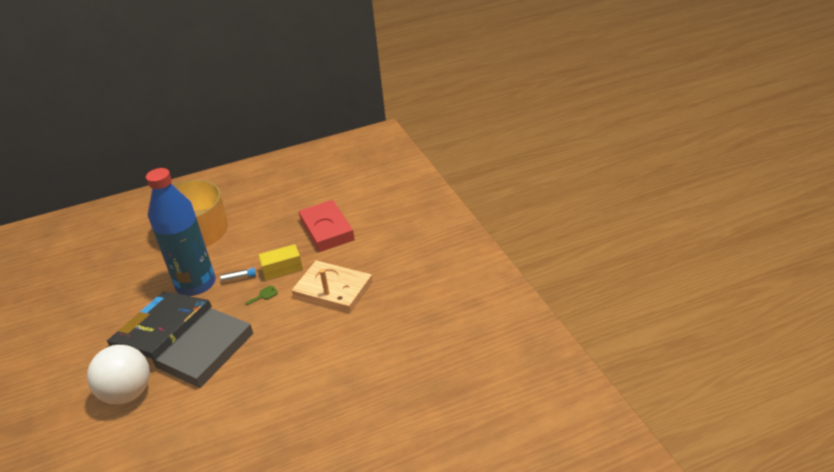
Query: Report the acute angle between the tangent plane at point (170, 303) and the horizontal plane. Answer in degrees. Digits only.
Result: 13
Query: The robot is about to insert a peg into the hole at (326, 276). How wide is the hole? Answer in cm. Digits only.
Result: 3.4
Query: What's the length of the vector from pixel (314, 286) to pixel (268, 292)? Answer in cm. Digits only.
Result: 7.0
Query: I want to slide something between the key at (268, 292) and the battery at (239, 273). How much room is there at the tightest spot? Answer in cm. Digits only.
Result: 3.0
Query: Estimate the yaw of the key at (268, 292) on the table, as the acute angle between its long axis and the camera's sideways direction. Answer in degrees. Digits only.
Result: 36
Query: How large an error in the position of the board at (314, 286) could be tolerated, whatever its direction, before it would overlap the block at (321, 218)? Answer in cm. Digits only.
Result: 3.6
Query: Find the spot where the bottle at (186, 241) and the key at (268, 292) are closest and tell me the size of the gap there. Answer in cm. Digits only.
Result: 7.1
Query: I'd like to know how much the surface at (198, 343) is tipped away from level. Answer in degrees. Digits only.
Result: 0
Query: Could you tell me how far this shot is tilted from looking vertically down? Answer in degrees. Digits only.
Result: 51
